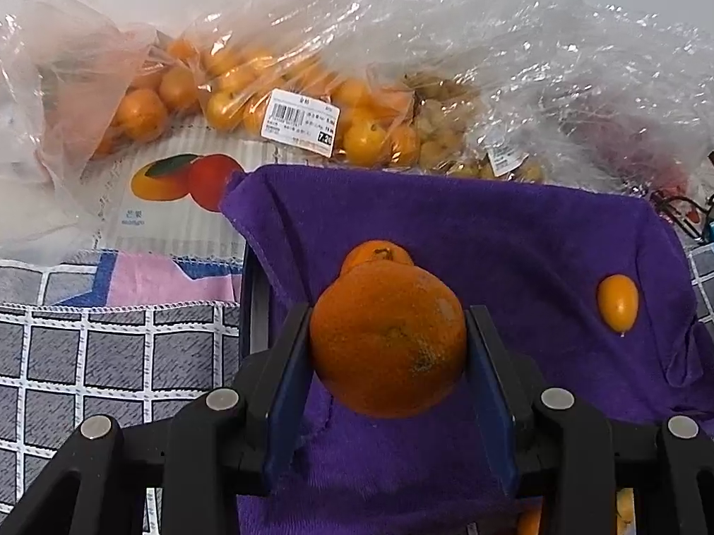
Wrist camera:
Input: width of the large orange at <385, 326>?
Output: 3.8 centimetres
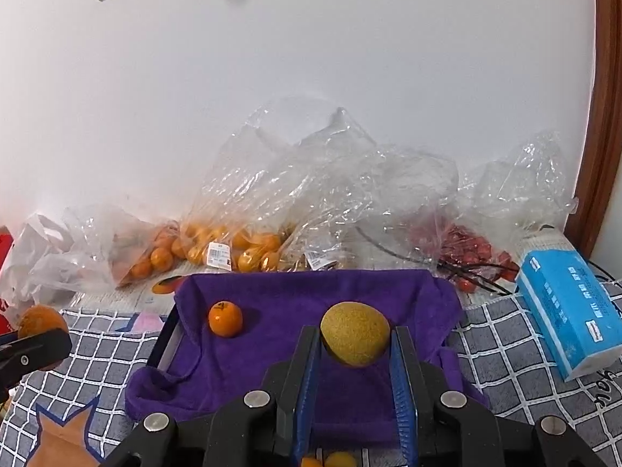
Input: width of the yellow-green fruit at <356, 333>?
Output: 2.5 centimetres
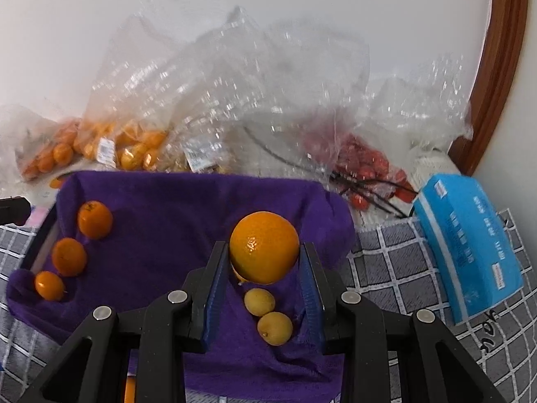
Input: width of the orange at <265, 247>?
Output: 3.2 centimetres
